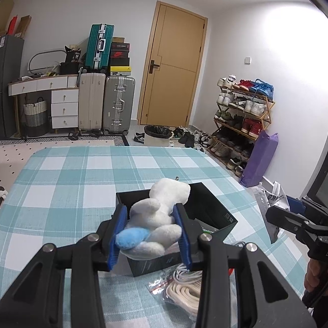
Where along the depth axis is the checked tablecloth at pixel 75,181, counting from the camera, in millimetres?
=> 337 millimetres
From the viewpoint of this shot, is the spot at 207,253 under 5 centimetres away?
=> no
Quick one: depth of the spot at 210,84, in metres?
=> 2.174 metres
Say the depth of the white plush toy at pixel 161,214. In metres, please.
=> 0.102 metres
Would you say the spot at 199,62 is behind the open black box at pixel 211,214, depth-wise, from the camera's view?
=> yes
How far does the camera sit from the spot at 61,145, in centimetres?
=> 138.2 centimetres
